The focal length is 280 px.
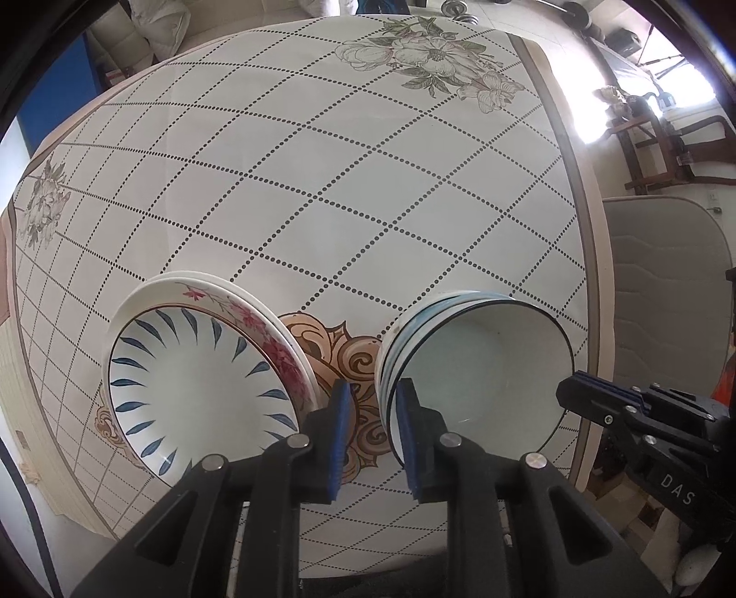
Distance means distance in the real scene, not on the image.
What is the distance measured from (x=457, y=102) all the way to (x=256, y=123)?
0.184 m

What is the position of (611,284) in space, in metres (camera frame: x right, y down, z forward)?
(0.286, -0.034, 0.240)

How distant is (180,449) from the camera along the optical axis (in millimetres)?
194

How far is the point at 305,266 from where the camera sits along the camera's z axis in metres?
0.209

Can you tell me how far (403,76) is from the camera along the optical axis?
0.193 metres

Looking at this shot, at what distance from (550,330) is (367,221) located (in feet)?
0.497

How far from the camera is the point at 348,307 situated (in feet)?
0.712

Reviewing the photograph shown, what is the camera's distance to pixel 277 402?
190 millimetres

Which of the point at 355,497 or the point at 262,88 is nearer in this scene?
the point at 262,88

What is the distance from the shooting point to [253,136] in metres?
0.189

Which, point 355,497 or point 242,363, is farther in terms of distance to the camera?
point 355,497

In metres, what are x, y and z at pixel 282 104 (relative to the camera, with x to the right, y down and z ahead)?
(-0.076, -0.183, 0.187)

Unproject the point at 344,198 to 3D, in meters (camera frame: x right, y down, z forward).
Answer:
(-0.019, -0.089, 0.206)

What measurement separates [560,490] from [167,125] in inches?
14.15

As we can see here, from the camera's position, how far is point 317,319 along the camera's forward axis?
0.707 feet

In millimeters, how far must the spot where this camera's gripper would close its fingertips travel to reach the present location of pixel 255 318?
87

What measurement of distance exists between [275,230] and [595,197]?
34.0 cm

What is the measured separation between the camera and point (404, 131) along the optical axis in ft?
0.662

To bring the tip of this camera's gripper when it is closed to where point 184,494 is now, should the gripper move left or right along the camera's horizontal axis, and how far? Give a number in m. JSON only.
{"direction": "left", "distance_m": 0.048}

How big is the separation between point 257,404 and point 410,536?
0.816 ft

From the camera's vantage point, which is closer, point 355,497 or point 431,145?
point 431,145

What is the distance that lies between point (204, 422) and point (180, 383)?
0.039 metres

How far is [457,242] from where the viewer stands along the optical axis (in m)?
0.219

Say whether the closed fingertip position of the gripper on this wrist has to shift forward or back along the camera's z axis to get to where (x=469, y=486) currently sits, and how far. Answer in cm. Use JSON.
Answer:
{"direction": "back", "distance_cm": 7.5}

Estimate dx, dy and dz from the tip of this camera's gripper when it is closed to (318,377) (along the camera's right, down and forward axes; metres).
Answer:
(-0.042, 0.017, 0.090)
